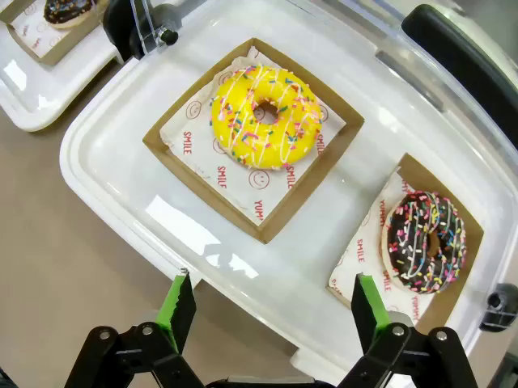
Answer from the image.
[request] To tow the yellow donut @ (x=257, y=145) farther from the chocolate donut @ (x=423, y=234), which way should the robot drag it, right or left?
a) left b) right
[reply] a)
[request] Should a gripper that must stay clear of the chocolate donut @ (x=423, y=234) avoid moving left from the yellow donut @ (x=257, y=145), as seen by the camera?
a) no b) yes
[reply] a)
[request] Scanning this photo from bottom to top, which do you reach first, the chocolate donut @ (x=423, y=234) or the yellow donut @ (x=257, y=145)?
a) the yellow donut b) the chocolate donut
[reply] b)
